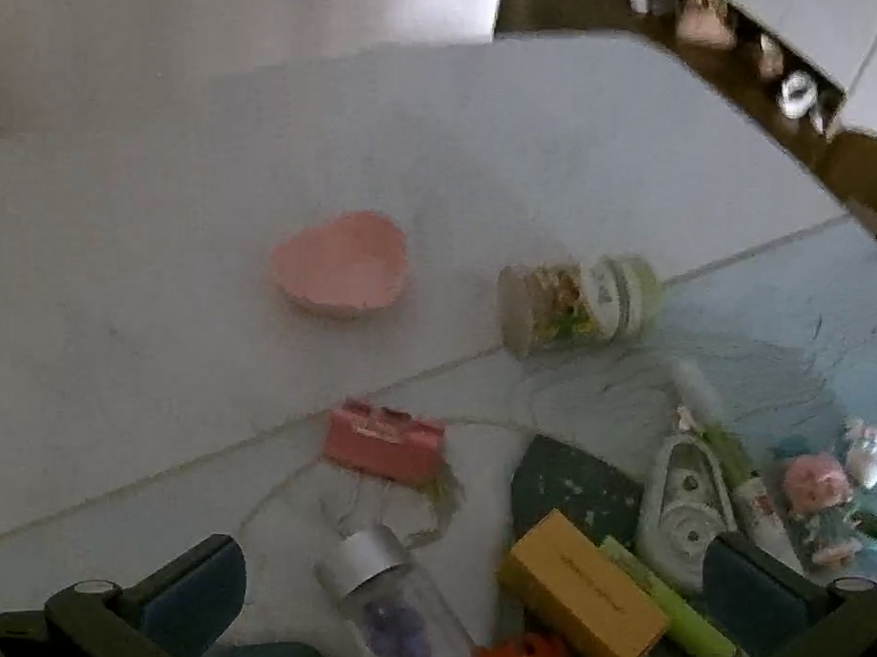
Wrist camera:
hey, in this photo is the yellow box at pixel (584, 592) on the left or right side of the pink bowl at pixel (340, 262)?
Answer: Right.
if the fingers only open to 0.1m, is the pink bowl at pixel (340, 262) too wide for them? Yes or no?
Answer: No.
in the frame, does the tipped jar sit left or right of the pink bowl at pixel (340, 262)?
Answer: Right.
